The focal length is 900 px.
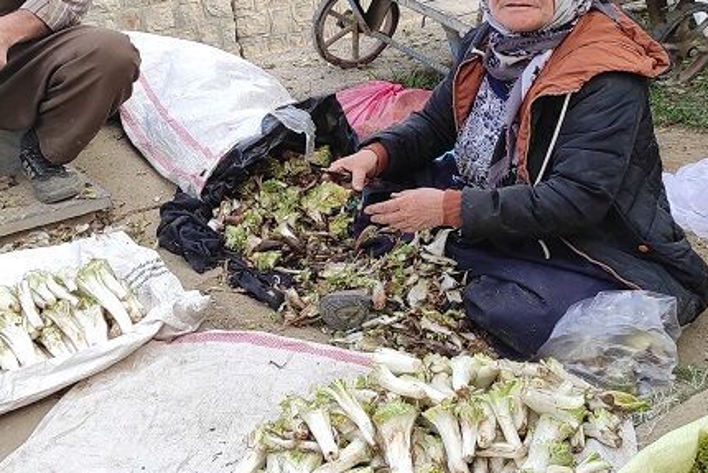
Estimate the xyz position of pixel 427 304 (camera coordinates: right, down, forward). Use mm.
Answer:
(247, 227, 3079)

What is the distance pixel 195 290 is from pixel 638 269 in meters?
1.43

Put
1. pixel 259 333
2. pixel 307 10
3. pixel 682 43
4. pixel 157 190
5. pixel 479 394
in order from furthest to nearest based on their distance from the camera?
pixel 307 10
pixel 682 43
pixel 157 190
pixel 259 333
pixel 479 394

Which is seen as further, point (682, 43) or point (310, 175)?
point (682, 43)

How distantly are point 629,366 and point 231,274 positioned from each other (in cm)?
149

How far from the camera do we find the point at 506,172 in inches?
112

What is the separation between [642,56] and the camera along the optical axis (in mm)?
2680

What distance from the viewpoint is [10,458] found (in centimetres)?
229

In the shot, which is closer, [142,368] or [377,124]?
[142,368]

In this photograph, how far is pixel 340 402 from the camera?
2305 mm

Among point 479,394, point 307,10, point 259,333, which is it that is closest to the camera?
point 479,394

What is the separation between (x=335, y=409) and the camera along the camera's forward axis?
231 cm

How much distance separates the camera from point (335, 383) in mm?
2345

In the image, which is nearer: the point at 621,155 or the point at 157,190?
the point at 621,155

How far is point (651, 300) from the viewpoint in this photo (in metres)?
2.64

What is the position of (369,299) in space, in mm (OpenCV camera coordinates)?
(52, 213, 3107)

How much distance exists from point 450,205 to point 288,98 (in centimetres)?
196

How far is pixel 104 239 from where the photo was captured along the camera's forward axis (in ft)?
10.7

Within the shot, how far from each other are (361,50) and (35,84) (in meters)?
3.25

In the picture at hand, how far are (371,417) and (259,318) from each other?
37.8 inches

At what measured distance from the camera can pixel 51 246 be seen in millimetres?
3408

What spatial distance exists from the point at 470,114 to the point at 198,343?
3.89 ft

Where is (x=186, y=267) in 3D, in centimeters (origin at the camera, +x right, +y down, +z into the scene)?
(-65, 12, 349)
